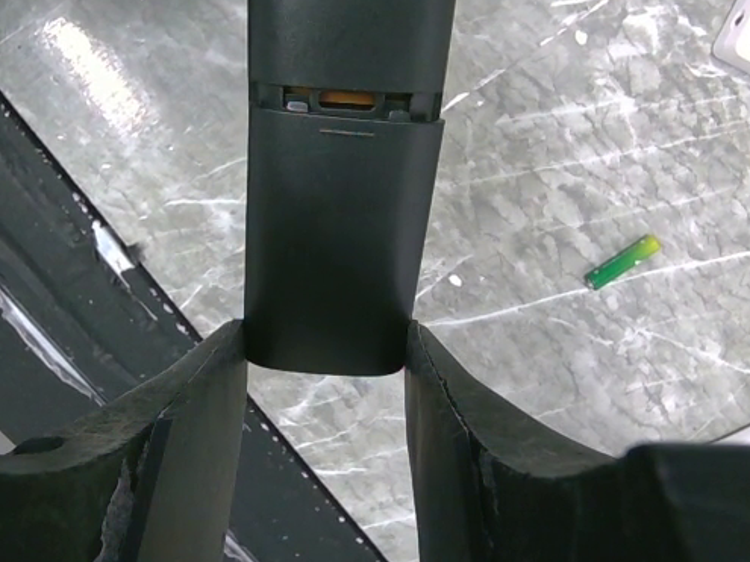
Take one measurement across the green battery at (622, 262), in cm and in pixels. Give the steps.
Actual size ≈ 4.6 cm
Opposite edges: (588, 285), (656, 240)
Size in pixels = √((656 − 588)² + (285 − 240)²) = 82 px
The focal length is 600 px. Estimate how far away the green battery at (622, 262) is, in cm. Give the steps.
Depth = focal length × actual size / size in pixels = 600 × 4.6 / 82 = 33.7 cm
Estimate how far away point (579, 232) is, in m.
0.336
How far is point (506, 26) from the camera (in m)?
0.299
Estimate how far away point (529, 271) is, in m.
0.340
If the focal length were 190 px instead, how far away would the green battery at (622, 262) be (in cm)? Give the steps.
Depth = focal length × actual size / size in pixels = 190 × 4.6 / 82 = 10.7 cm
